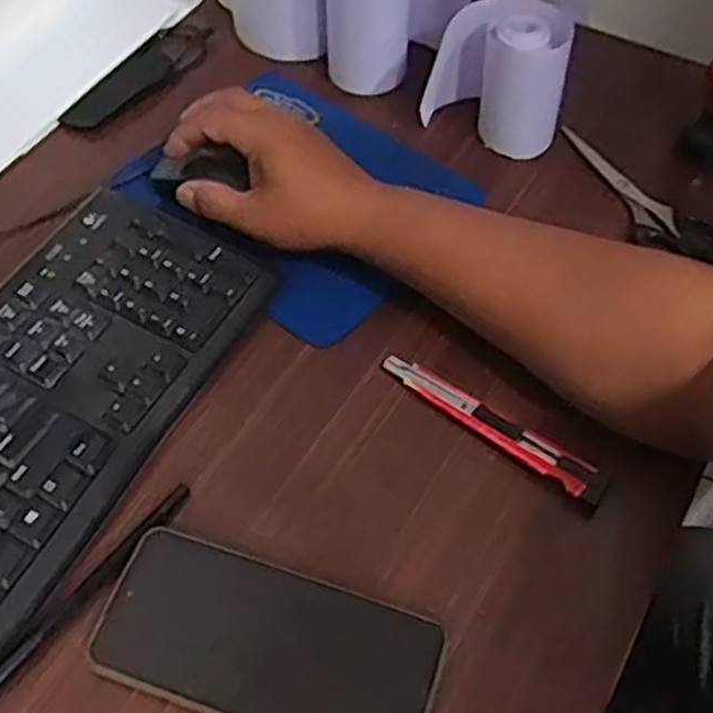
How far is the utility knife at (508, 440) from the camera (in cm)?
48.3
